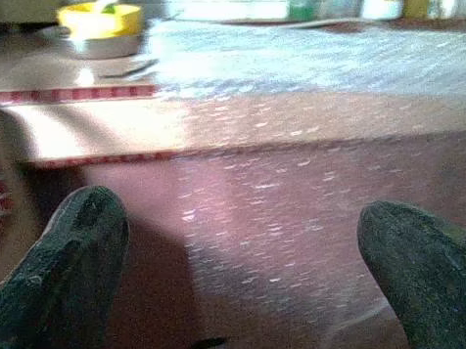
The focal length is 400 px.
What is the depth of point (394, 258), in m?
0.088
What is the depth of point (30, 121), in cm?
40.4
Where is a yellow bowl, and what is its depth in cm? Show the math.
Position in the image: (87, 24)
Edges: (58, 20), (140, 20)
Apparent span = 140 - 58 = 82 px
Physical span ~ 10.8 cm
Depth = focal length * physical span / apparent span = 400 * 10.8 / 82 = 52.7 cm
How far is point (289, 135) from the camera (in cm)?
44.7
